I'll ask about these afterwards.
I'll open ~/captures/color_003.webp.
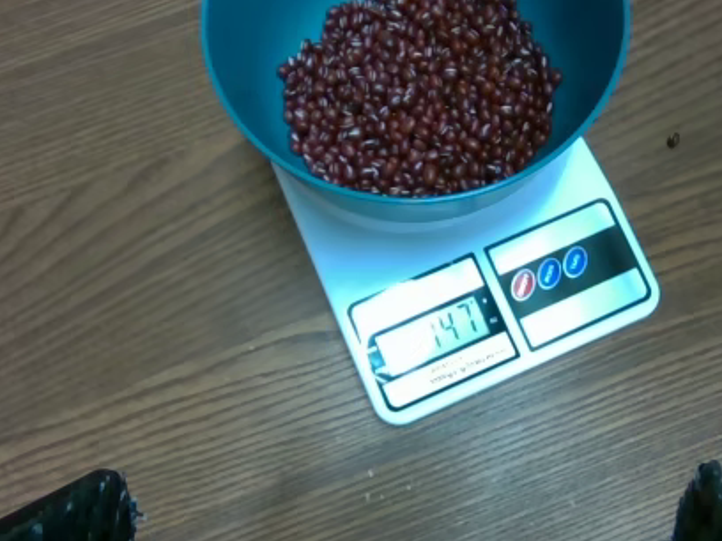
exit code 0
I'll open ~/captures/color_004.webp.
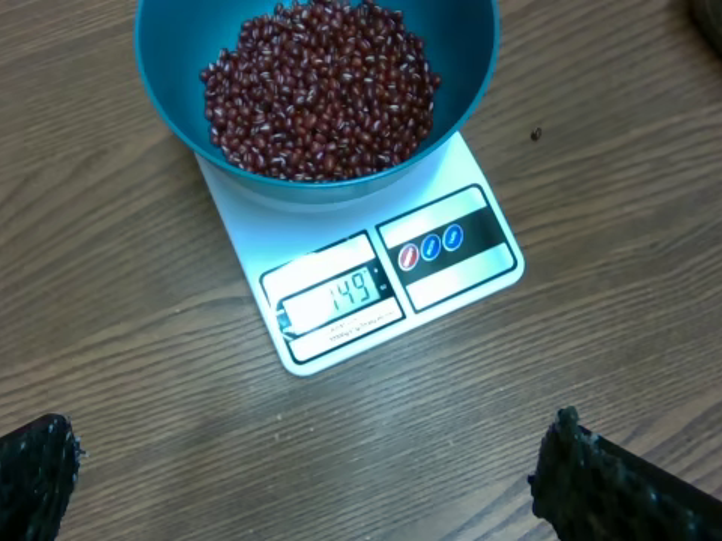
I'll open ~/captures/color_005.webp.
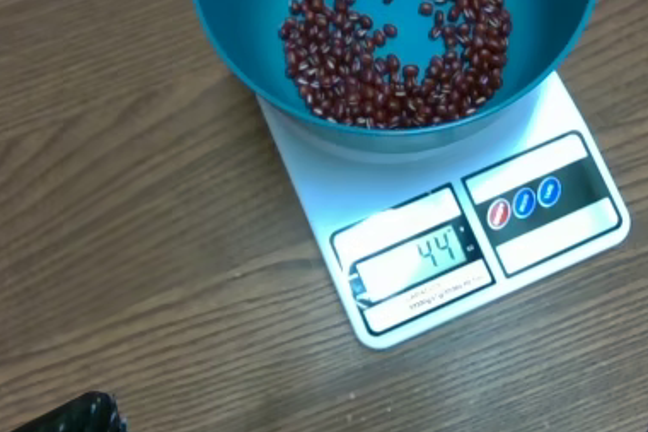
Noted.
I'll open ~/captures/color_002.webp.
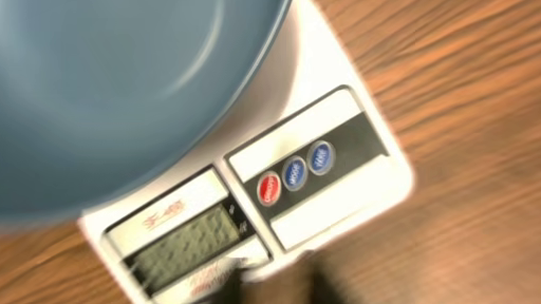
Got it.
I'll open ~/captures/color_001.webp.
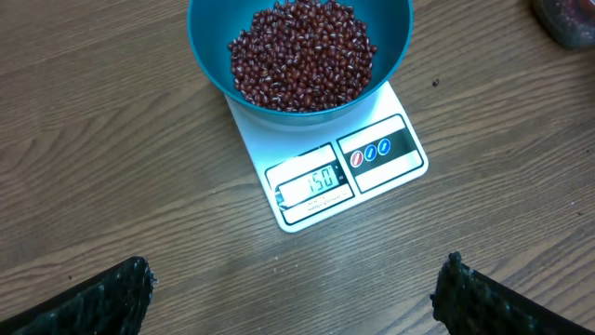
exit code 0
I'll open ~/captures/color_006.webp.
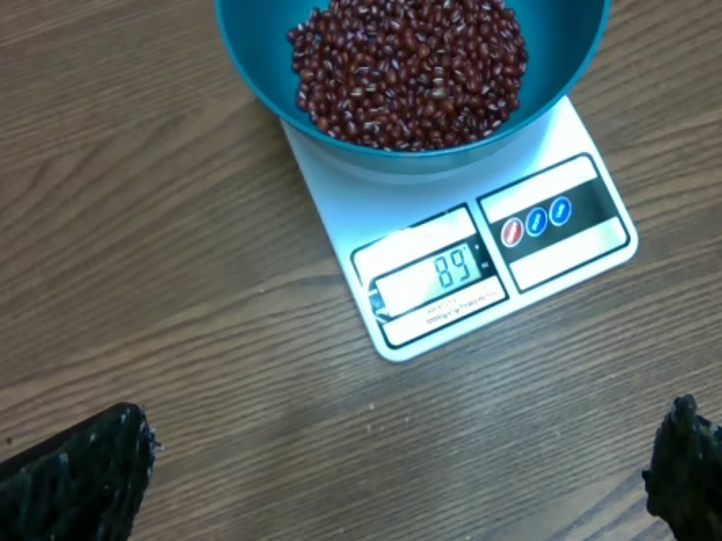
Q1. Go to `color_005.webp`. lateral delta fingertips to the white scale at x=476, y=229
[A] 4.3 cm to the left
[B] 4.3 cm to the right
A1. [B]

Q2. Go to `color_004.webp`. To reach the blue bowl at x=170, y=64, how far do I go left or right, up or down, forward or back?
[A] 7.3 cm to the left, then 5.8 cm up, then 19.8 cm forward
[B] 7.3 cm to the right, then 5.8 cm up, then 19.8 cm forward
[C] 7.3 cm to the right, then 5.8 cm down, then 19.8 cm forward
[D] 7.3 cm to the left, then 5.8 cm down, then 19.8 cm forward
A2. [A]

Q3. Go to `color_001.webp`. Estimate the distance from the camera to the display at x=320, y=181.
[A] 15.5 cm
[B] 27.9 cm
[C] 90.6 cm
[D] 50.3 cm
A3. [B]

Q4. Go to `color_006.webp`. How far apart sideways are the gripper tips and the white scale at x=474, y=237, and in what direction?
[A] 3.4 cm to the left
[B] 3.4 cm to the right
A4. [B]

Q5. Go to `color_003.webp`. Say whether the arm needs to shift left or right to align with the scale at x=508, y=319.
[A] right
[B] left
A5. [A]

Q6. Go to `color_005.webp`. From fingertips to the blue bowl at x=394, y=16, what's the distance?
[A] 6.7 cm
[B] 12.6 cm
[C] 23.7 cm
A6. [C]

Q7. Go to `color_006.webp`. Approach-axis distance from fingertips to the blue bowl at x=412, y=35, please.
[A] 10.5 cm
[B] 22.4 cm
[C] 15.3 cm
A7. [B]

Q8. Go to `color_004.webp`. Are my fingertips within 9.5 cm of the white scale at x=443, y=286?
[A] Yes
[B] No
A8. [B]

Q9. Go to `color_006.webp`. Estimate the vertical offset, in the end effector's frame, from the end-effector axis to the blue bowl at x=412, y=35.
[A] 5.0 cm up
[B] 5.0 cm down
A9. [A]

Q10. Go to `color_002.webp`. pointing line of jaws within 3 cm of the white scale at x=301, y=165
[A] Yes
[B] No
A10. [A]

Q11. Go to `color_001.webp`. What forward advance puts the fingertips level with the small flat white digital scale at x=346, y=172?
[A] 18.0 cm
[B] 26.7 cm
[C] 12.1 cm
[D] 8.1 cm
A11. [A]

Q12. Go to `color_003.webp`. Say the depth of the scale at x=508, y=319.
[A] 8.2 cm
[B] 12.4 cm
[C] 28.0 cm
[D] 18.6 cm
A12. [C]

